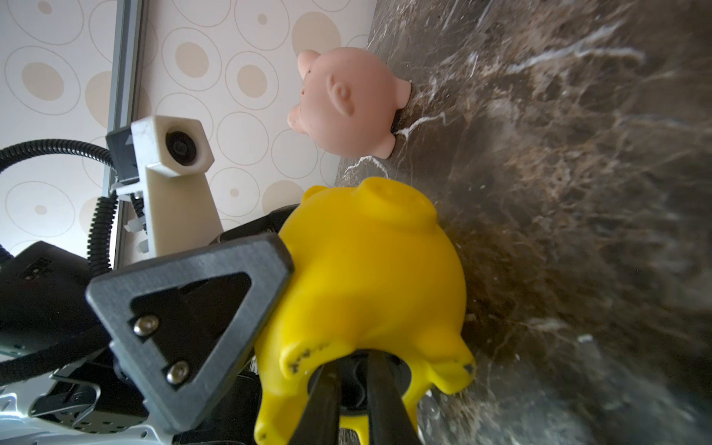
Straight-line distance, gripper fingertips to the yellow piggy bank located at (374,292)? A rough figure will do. 3 cm.
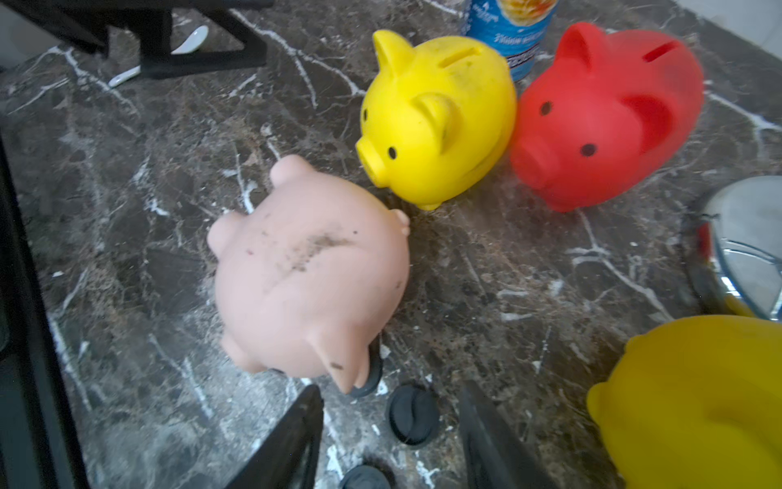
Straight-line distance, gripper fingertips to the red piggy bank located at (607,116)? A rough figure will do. 18 cm.
